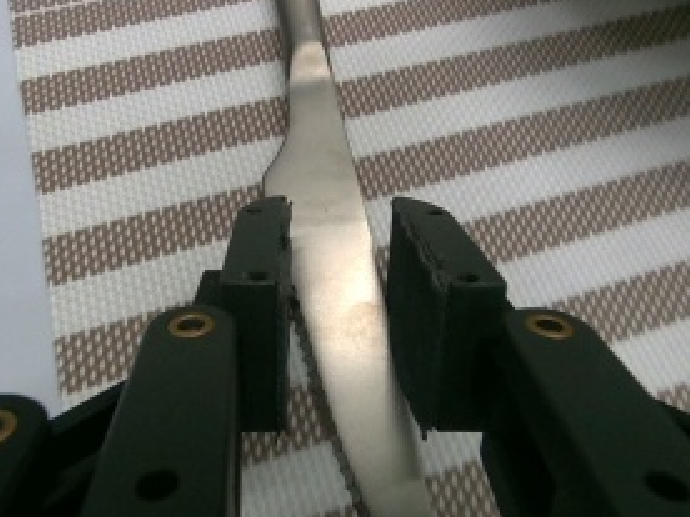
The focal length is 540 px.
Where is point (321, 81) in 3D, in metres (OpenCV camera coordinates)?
(-0.006, -0.043, 0.131)

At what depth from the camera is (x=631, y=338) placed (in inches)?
4.52

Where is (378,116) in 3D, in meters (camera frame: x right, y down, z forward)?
(0.008, -0.035, 0.132)

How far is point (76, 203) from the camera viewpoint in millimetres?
115

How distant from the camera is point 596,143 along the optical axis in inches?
5.30

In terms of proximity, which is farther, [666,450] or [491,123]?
[491,123]

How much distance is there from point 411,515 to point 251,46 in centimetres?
11.4

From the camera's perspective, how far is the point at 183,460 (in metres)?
0.051

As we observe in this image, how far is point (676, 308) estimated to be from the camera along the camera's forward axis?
11.9cm

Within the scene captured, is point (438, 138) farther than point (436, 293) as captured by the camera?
Yes

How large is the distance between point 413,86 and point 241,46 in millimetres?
45

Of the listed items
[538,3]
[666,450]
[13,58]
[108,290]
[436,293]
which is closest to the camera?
[666,450]

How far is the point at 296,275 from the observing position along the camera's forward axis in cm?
9.9

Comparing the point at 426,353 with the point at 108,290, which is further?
the point at 108,290

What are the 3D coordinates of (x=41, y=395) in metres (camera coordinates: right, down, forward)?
(-0.057, 0.026, 0.098)

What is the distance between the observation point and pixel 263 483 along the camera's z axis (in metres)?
0.096

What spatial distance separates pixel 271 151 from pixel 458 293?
0.214ft

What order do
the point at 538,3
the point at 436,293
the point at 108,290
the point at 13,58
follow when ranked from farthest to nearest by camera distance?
the point at 538,3
the point at 13,58
the point at 108,290
the point at 436,293

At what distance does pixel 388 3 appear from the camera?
5.82 inches

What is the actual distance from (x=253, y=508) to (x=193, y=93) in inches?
3.69

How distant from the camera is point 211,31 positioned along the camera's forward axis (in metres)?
0.138

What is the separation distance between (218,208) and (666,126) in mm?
111
